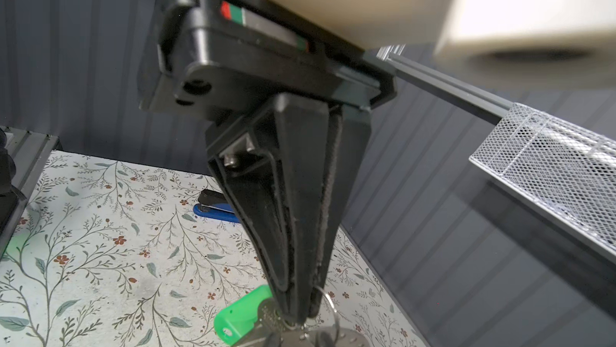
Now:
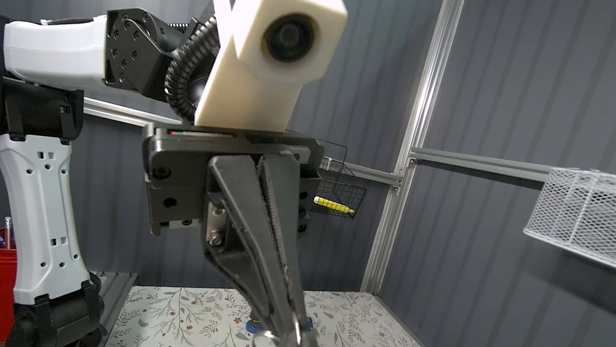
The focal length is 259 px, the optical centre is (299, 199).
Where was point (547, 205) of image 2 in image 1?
[495, 140]
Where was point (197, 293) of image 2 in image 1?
[137, 169]
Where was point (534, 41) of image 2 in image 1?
out of view
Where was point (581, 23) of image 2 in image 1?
out of view
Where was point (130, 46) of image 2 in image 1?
out of view
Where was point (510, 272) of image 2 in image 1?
[441, 193]
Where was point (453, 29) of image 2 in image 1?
out of view
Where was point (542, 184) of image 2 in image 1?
[498, 119]
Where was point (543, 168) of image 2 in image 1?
[504, 103]
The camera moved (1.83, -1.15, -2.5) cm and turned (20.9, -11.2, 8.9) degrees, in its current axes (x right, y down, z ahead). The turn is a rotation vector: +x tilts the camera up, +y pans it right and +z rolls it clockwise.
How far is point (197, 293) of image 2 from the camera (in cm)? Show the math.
Same point in image 1: (137, 169)
Lens distortion: small, but non-square pixels can throw off triangulation
Depth ≈ 66.1 cm
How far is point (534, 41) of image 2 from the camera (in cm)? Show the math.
Same point in image 1: out of view, so can't triangulate
Depth ≈ 56.6 cm
